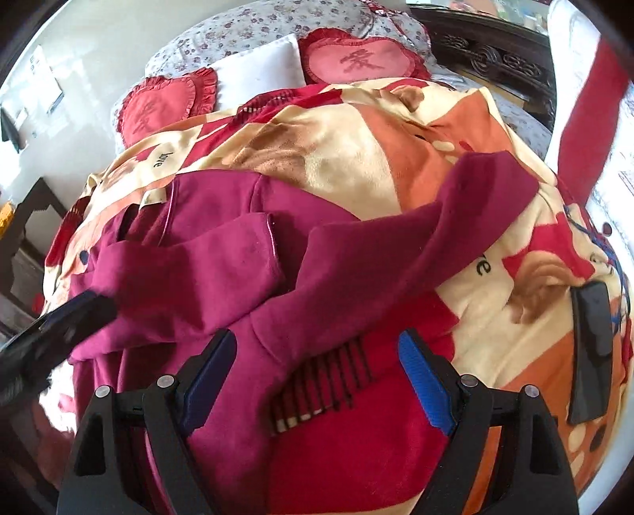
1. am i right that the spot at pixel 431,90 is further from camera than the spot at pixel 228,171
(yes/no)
Yes.
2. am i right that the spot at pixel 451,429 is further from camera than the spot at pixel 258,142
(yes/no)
No.
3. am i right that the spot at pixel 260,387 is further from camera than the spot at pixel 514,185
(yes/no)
No.
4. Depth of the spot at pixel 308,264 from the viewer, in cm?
Depth: 16.4 cm.
